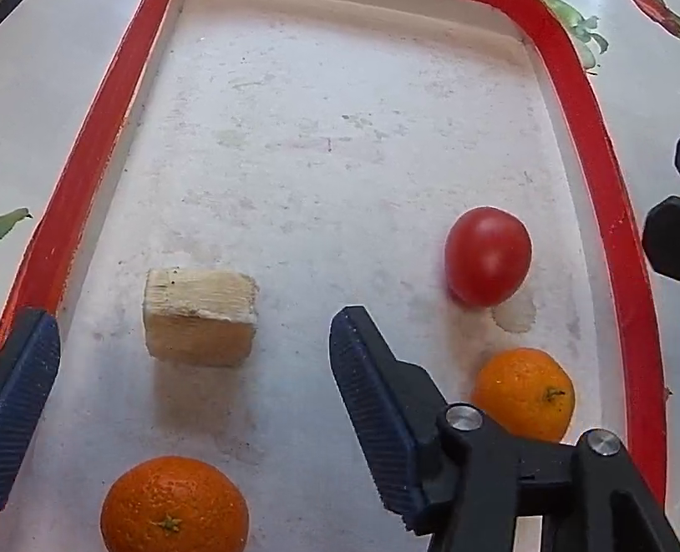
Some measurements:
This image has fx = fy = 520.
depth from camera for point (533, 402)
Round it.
Point (533, 402) sits about 14 centimeters away.
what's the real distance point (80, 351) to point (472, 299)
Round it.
Around 12 centimeters, point to point.
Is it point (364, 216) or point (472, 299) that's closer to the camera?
Point (472, 299) is nearer the lens.
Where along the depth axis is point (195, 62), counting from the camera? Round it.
21 centimeters from the camera.
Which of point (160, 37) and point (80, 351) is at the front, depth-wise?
Point (80, 351) is closer to the camera.
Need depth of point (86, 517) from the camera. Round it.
It's roughly 12 centimeters from the lens.
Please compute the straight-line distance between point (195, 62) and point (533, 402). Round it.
Looks like 19 centimeters.
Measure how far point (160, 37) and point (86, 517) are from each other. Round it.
It comes to 20 centimeters.
